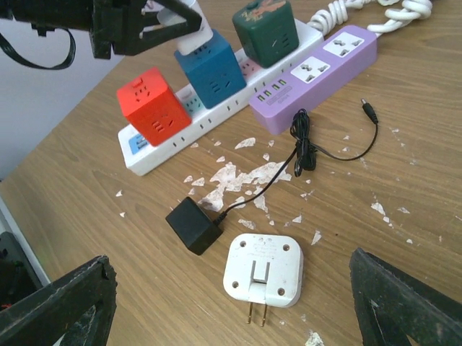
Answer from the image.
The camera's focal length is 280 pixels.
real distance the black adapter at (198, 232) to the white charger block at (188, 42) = 198 millimetres.
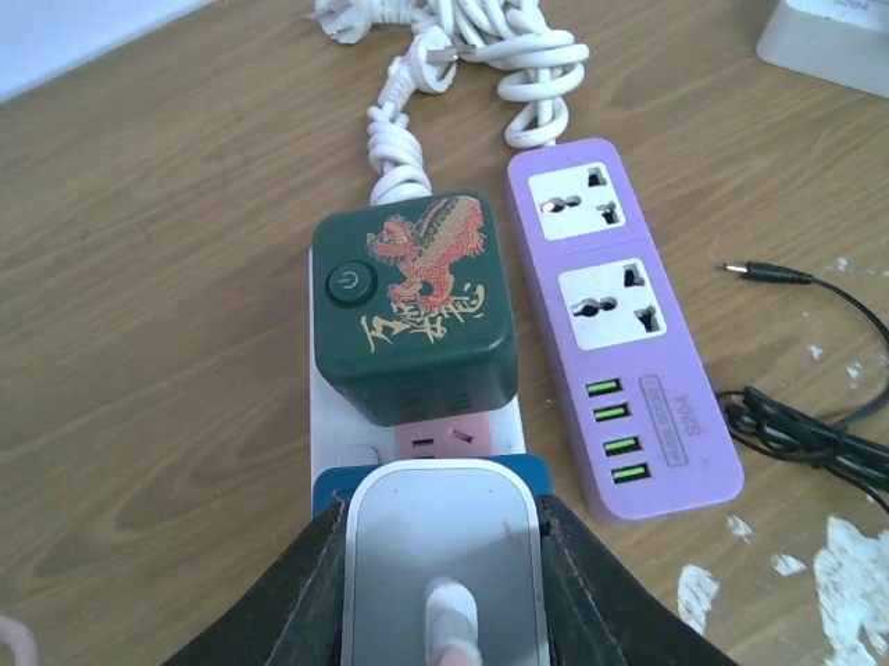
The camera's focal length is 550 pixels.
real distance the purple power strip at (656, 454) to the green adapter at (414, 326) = 98 millimetres.
